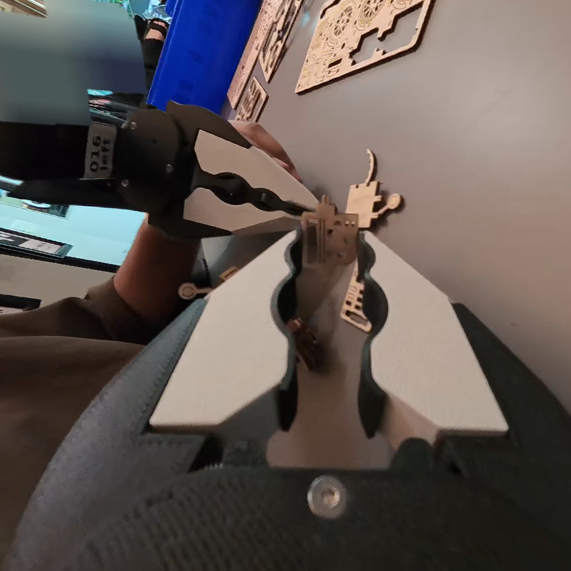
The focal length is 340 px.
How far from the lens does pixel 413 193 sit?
0.172 meters

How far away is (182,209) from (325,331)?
133 mm

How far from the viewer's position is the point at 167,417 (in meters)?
0.070

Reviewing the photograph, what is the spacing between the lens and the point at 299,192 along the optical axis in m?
0.212

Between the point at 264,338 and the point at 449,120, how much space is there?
0.152m

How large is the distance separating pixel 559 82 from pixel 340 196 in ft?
0.448

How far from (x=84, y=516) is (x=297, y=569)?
0.111ft

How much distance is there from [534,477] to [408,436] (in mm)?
22

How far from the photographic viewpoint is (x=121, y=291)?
0.440 m

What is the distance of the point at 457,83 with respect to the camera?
15.8 centimetres

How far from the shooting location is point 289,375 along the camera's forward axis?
0.075 m

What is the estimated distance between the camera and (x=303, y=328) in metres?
0.198

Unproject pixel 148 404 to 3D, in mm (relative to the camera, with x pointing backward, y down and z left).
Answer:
(-73, 23, 26)

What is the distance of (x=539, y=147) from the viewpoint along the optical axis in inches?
4.63

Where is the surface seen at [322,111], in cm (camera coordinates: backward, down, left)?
(-27.8, -15.0, -3.4)

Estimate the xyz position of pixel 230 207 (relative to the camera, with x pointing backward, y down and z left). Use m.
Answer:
(-0.233, -0.054, 0.034)

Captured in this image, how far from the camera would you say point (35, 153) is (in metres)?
0.193
